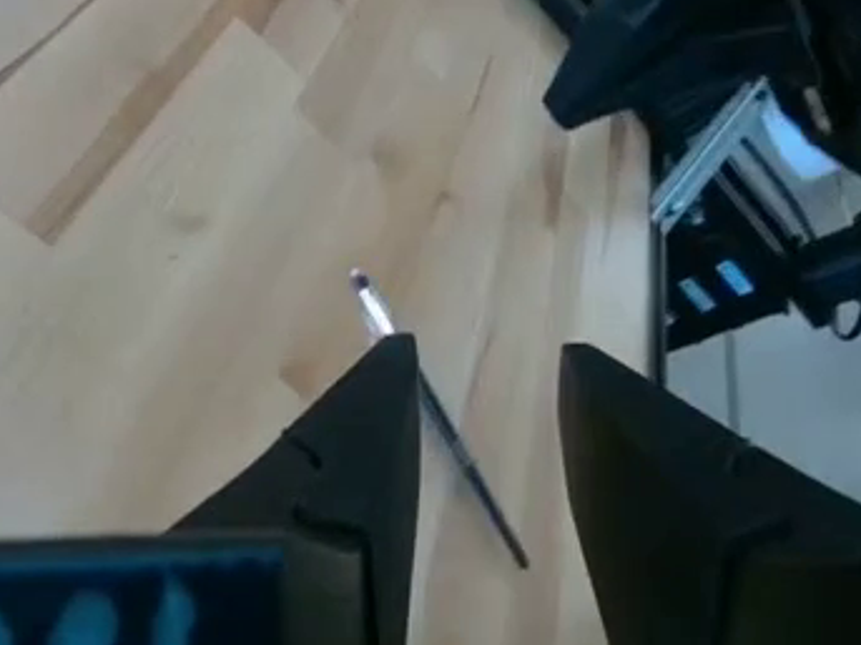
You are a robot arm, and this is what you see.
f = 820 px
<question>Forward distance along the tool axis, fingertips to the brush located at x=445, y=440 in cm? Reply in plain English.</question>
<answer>19.6 centimeters from the fingertips.</answer>
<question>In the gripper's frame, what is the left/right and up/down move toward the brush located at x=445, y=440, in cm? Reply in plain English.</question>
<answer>You'd move 0.3 centimeters to the left and 14.4 centimeters down.</answer>
